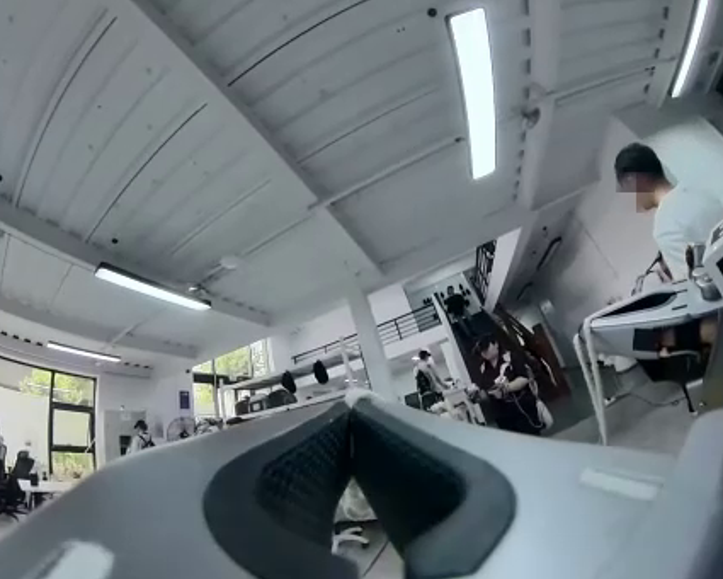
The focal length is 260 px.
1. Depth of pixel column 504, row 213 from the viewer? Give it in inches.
120.9 inches
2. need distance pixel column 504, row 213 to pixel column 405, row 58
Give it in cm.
245.0 centimeters
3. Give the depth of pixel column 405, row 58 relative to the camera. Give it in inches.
49.8 inches
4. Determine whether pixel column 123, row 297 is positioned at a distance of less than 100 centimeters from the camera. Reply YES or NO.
NO
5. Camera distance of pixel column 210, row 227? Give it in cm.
205.7 centimeters
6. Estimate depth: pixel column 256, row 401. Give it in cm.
311.1 centimeters
